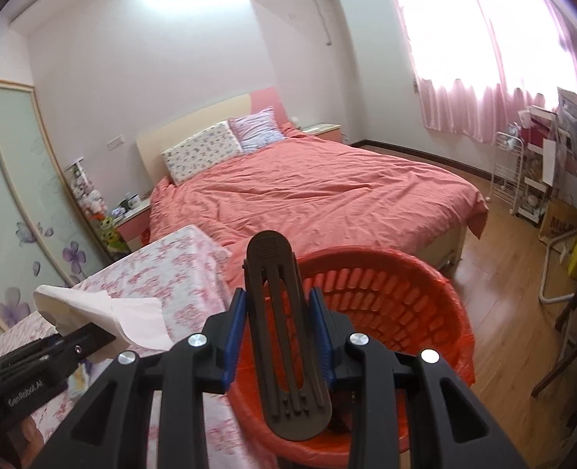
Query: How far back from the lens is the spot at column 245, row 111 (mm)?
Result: Depth: 2103 mm.
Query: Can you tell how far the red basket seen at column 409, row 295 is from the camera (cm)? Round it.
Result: That's 29 cm.
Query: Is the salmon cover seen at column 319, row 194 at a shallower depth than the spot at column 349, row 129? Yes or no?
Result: Yes.
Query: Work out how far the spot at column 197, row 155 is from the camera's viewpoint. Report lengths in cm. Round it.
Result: It's about 190 cm away.
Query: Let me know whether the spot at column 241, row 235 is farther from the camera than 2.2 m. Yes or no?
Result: No.
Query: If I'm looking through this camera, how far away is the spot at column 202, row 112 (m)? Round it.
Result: Around 1.95 m.
